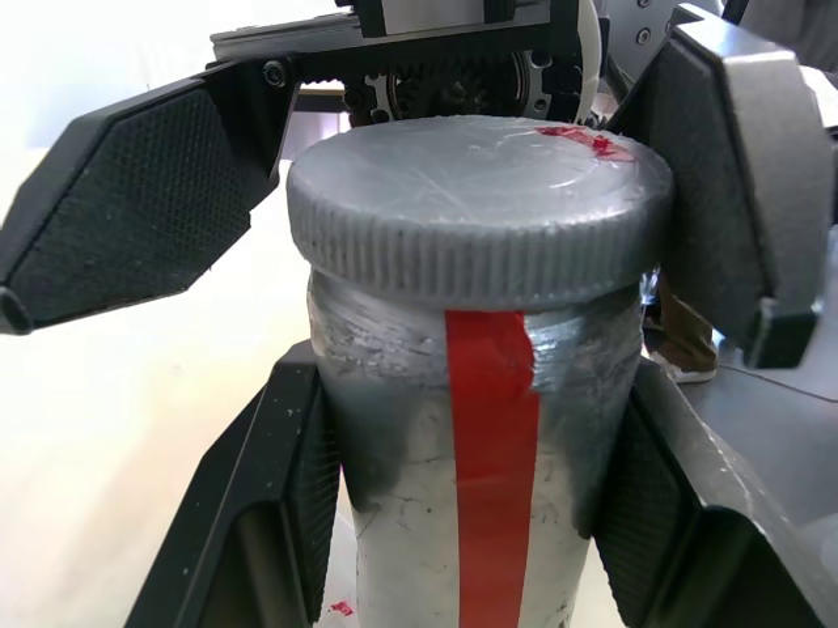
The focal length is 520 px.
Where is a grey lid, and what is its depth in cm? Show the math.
Location: (478, 191)
Edges: (290, 213), (665, 213)
Size in the image = 665 − 290 = 375 px
True size ≈ 4.4 cm
Depth = focal length × true size / size in the image = 520 × 4.4 / 375 = 6.1 cm
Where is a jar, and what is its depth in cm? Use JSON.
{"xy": [393, 444], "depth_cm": 6.5}
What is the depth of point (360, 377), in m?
0.06
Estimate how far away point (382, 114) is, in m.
0.11
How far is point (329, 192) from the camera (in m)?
0.06
